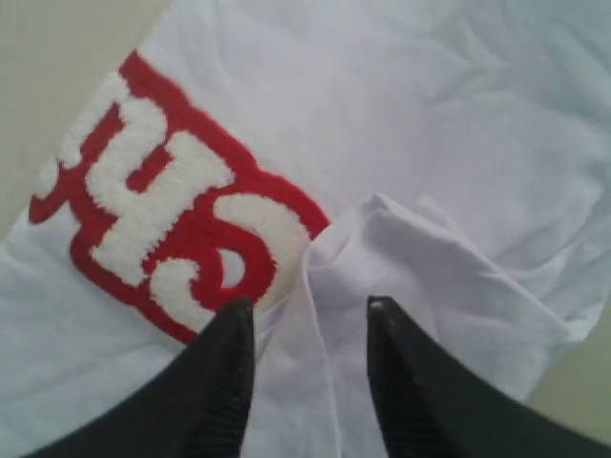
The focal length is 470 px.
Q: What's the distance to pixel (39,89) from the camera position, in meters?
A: 0.244 m from the camera.
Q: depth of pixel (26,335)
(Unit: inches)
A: The depth is 9.3 in.
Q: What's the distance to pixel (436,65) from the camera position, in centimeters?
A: That's 20.7 cm.
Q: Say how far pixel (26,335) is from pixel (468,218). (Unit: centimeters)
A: Just about 22.0 cm.
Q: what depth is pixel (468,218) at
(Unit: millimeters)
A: Its depth is about 201 mm.
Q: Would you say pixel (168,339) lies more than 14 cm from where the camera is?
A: Yep
